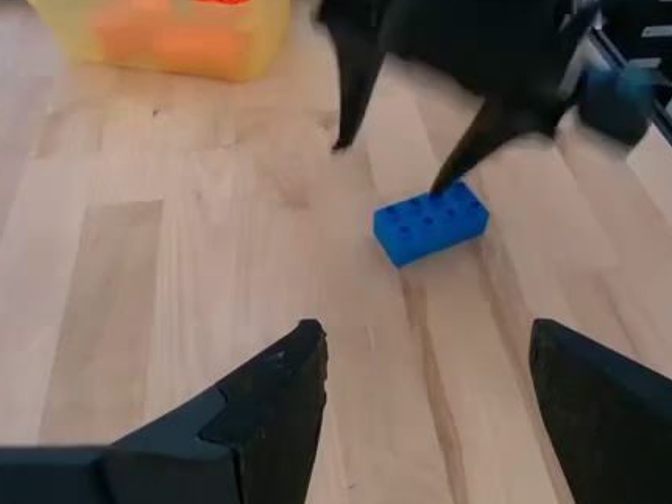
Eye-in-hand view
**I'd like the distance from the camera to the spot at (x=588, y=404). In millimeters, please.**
Relative to the camera, the spot at (x=588, y=404) sits at a depth of 77 mm.

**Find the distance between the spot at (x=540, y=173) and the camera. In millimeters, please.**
The estimated depth of the spot at (x=540, y=173) from the camera is 346 mm.

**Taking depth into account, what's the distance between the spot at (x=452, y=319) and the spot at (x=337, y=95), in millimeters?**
Taking depth into account, the spot at (x=452, y=319) and the spot at (x=337, y=95) are 215 mm apart.

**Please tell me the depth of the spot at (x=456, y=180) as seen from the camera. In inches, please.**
The depth of the spot at (x=456, y=180) is 10.8 in.

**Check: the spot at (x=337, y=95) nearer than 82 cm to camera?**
Yes.

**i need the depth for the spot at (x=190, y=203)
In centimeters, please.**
The spot at (x=190, y=203) is at a depth of 33.5 cm.

